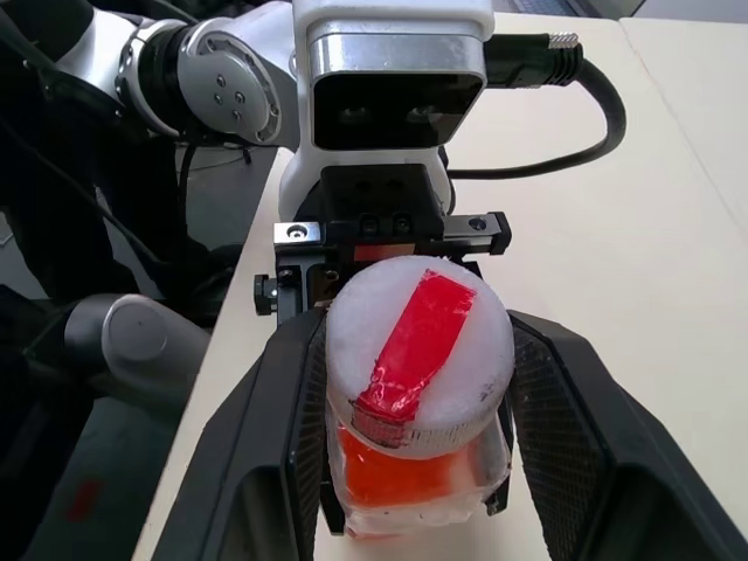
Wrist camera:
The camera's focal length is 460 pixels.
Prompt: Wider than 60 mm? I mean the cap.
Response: No

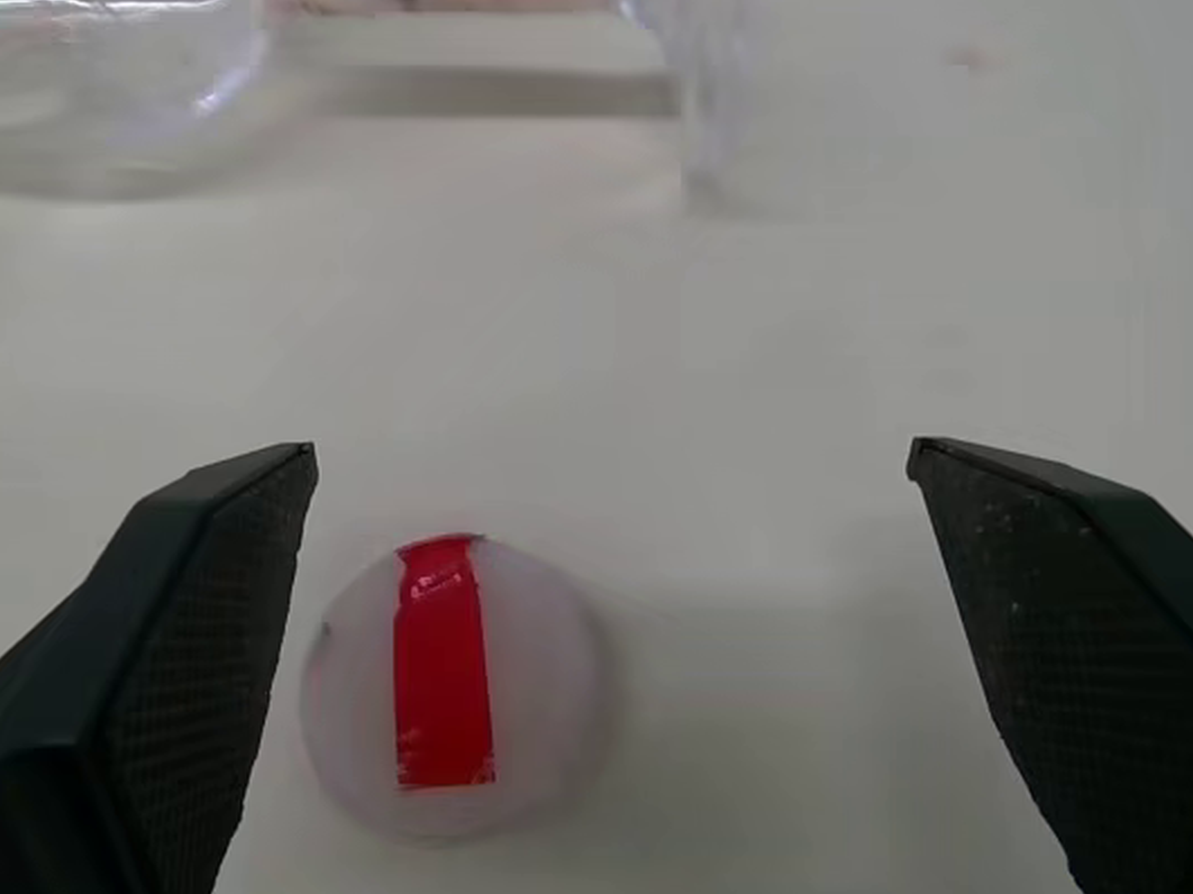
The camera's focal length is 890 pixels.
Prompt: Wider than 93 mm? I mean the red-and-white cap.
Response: No

